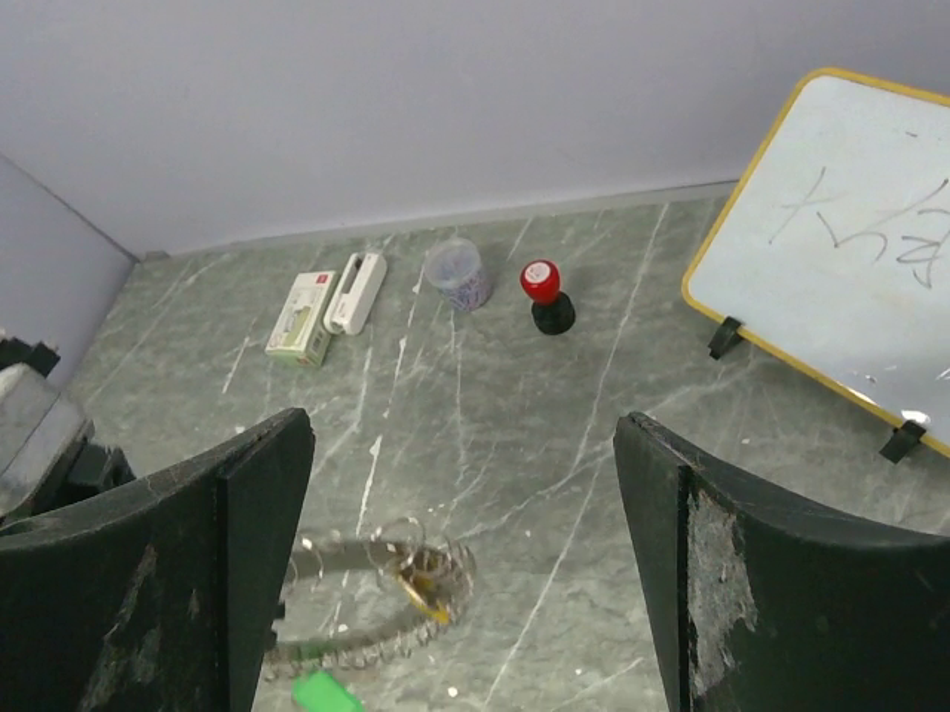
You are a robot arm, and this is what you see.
Relative to the red-capped knob, tell me if the whiteboard at (823, 252) is right or left in the image.

right

Suppose the fingers open to 1.8 cm. Is the red-capped knob too wide to slip between them? True or false?

true

